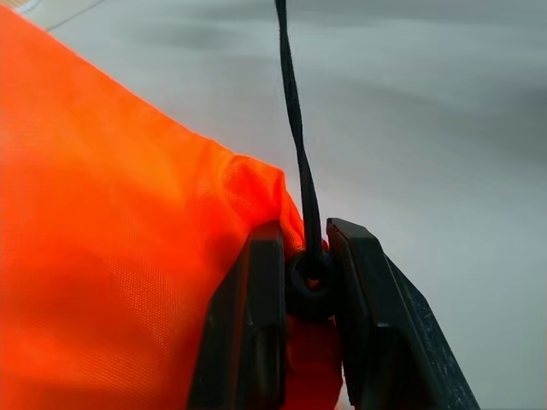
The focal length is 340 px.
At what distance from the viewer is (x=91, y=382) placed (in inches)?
3.02

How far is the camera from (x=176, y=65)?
220 mm

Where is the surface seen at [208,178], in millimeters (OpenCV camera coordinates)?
(-20, -9, 106)

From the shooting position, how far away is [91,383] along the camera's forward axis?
7.7cm

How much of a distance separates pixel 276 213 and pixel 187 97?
13.2 centimetres

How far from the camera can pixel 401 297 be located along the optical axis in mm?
64

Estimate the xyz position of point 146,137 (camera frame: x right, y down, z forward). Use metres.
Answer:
(-0.045, -0.025, 0.118)

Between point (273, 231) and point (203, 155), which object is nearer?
point (273, 231)

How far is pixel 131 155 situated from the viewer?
111mm

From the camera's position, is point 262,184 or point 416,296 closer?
point 416,296

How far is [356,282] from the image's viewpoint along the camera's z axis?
0.07 metres

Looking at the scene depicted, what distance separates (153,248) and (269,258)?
1.61 inches

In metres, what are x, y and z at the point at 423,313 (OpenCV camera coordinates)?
(0.028, 0.020, 0.063)

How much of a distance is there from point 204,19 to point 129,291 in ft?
0.78

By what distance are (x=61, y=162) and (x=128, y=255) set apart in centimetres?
4.1

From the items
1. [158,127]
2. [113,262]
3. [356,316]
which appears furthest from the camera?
[158,127]

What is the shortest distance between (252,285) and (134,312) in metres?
0.04

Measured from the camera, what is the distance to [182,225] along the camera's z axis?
102mm

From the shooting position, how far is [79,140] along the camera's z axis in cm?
10.8

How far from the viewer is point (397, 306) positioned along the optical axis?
6.2 cm

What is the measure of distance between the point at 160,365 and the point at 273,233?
0.04 metres

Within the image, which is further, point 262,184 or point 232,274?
point 262,184

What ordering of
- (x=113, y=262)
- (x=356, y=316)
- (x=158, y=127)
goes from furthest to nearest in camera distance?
1. (x=158, y=127)
2. (x=113, y=262)
3. (x=356, y=316)
